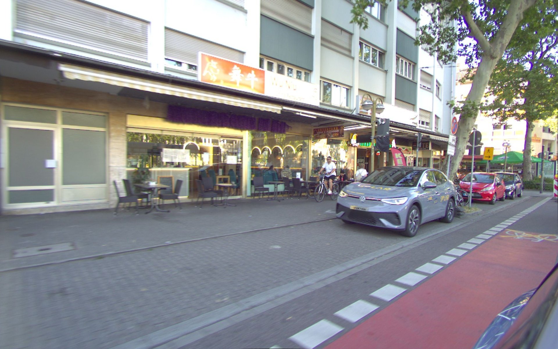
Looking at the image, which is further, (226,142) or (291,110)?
(226,142)

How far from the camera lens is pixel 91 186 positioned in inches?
325

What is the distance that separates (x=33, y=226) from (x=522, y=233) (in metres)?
11.0

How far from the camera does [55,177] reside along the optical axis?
770 cm

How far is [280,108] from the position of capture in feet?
31.8

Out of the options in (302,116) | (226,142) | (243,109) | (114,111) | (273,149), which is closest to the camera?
(114,111)

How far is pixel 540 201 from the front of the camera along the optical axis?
14879mm

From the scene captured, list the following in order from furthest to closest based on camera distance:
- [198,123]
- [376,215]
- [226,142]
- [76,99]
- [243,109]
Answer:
[226,142]
[243,109]
[198,123]
[76,99]
[376,215]

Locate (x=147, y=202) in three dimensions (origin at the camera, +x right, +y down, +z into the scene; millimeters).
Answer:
(-3878, 918, 8741)

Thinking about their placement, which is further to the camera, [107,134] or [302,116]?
[302,116]

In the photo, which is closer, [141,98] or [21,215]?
[21,215]

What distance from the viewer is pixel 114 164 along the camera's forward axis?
27.8 ft

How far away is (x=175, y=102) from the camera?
30.8 feet

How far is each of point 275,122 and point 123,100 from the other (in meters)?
5.75

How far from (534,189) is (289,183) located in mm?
21548

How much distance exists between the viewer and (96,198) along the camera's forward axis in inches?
328

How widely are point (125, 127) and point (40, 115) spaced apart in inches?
78.2

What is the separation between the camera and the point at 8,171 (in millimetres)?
7118

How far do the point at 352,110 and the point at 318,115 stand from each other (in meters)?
3.25

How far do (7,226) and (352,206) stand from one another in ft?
24.1

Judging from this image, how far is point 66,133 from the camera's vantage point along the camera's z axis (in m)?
7.84

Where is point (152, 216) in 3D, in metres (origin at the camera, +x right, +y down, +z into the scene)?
(-3.14, 1.11, 7.36)

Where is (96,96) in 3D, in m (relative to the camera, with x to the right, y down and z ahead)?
(-5.03, -2.01, 8.10)
